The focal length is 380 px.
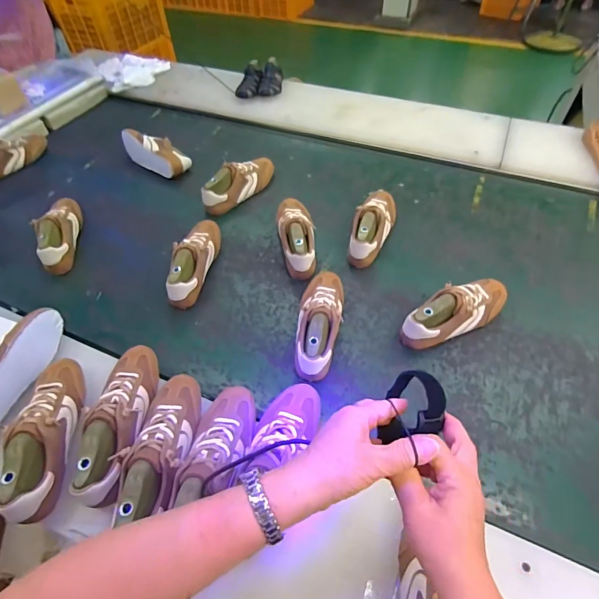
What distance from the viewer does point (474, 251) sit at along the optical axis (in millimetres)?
871

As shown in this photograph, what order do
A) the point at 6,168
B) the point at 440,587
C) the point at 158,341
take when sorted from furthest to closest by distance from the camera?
the point at 6,168, the point at 158,341, the point at 440,587

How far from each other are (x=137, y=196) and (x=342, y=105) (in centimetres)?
70.6

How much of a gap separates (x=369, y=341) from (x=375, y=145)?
688 millimetres

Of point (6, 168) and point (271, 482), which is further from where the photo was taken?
point (6, 168)

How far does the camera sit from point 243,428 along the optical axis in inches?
21.63

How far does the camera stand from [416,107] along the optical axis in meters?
1.18

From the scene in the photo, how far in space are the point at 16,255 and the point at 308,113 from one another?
920 millimetres

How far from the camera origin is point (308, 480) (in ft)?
0.98

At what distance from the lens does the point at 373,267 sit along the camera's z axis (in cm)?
85.8

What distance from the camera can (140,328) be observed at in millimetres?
775

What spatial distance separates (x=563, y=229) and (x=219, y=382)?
876 millimetres

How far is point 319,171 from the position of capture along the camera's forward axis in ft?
3.50

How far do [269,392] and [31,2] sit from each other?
5.369 feet

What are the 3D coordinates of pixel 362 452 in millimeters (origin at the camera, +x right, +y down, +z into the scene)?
(51, 123, 309)

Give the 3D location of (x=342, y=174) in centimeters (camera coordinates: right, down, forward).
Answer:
(11.6, -33.7, 103.1)

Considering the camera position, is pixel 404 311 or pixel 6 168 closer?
pixel 404 311

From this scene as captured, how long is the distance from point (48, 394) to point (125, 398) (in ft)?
0.41

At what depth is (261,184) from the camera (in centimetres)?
103.1

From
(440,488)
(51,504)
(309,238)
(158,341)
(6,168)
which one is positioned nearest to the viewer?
(440,488)

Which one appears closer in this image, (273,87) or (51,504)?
(51,504)

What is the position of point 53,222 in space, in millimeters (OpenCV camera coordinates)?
(-548, -173, 855)

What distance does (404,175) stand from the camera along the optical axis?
1.04 metres
